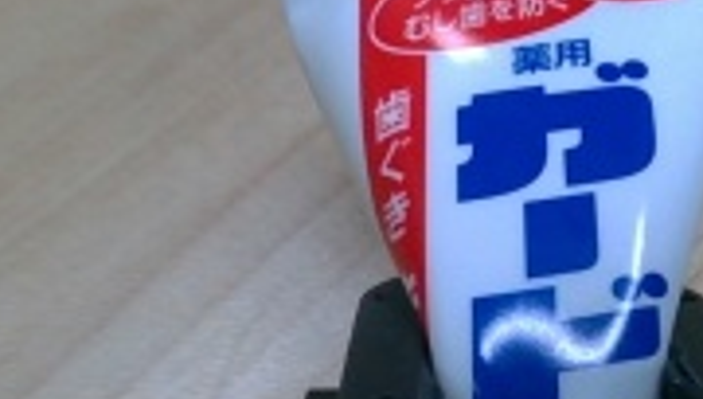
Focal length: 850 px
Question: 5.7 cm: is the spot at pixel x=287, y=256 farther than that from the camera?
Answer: Yes

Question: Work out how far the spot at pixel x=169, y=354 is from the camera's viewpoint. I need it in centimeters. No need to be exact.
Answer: 14 cm

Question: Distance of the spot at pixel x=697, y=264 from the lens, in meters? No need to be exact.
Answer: 0.14 m

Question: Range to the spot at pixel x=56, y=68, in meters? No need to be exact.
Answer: 0.15 m

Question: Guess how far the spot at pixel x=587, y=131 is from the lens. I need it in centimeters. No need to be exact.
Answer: 8 cm

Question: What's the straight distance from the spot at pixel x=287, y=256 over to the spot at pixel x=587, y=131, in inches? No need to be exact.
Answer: 3 in

